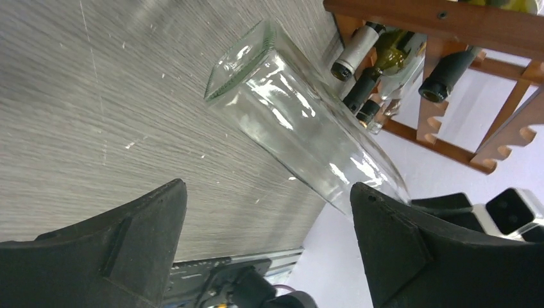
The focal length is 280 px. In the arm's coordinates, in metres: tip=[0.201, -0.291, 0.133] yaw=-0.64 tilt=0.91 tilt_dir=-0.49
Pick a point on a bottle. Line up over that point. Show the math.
Bottle: at (367, 33)
Spot straight below the gripper: (142, 112)
Gap right in the image ≈ 0.278 m
Gap up in the image ≈ -0.010 m, ignoring height (the point only appears above the landing spot because of the viewpoint)
Image right, in the arm's axes = (cos(yaw), sin(yaw)) = (cos(-0.64), sin(-0.64)) = (0.802, -0.597)
Image up, in the arm's axes = (-sin(yaw), cos(yaw)) = (0.597, 0.802)
Move = gap right × image right + gap up × image up = 0.278 × (0.802, -0.597) + (-0.010) × (0.597, 0.802) = (0.217, -0.174) m
Target = tip + move = (0.201, -0.291) + (0.217, -0.174) = (0.418, -0.465) m
Length of the move = √(0.217² + (-0.174)²) = 0.278 m
Lined up already (within 0.02 m)? 0.278 ≥ 0.02, so no
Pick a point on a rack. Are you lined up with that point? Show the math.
Rack: at (459, 25)
Spot straight below the gripper: (142, 112)
Gap right in the image ≈ 0.232 m
Gap up in the image ≈ 0.032 m
Image right, in the arm's axes = (cos(yaw), sin(yaw)) = (cos(-0.64), sin(-0.64)) = (0.802, -0.597)
Image up, in the arm's axes = (-sin(yaw), cos(yaw)) = (0.597, 0.802)
Move = gap right × image right + gap up × image up = 0.232 × (0.802, -0.597) + 0.032 × (0.597, 0.802) = (0.205, -0.113) m
Target = tip + move = (0.201, -0.291) + (0.205, -0.113) = (0.406, -0.404) m
Length of the move = √(0.205² + (-0.113)²) = 0.234 m
Lined up (within 0.02 m)? 0.234 ≥ 0.02, so no
